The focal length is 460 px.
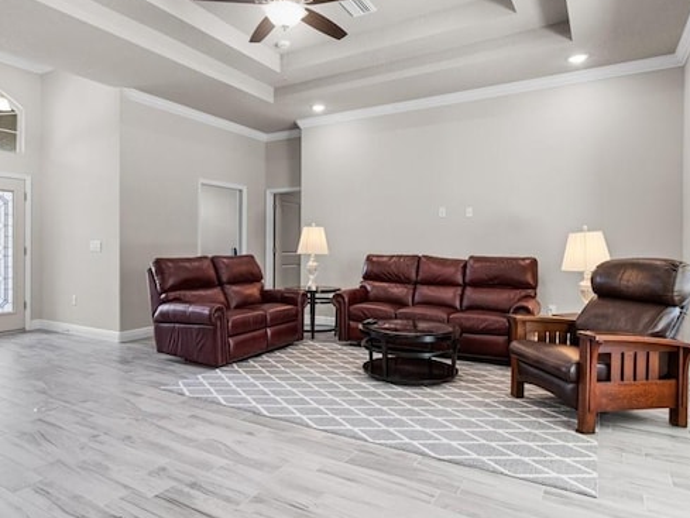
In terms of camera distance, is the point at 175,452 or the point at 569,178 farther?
the point at 569,178

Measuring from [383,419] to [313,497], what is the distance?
1019mm

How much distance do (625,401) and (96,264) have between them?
18.0ft

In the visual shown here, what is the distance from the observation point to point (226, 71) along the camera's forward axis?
5.08 meters

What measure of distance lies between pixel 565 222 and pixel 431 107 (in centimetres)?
211

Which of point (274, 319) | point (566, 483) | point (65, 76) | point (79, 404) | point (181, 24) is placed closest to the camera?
point (566, 483)

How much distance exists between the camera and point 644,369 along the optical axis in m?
2.98

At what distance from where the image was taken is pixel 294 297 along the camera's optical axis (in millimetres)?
5139

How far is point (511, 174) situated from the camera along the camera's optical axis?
5421 millimetres

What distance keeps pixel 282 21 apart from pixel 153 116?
3293mm

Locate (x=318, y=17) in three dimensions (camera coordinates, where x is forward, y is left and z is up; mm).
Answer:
(3289, 199, 1742)

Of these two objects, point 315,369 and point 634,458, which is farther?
point 315,369

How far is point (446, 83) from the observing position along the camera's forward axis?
5.28m

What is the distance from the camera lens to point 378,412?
3104mm

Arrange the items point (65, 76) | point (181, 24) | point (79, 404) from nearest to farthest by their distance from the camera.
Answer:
1. point (79, 404)
2. point (181, 24)
3. point (65, 76)

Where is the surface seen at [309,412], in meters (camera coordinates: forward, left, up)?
(3.09, 0.24, -1.04)

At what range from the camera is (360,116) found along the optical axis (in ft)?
20.6

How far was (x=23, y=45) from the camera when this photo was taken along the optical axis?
3951 mm

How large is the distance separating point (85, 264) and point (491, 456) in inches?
204

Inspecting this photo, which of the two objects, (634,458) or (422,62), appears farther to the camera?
(422,62)

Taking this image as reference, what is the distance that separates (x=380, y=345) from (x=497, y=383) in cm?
101

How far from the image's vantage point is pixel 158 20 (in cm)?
394

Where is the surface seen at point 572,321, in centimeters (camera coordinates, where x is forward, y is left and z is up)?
(365, -174, -48)
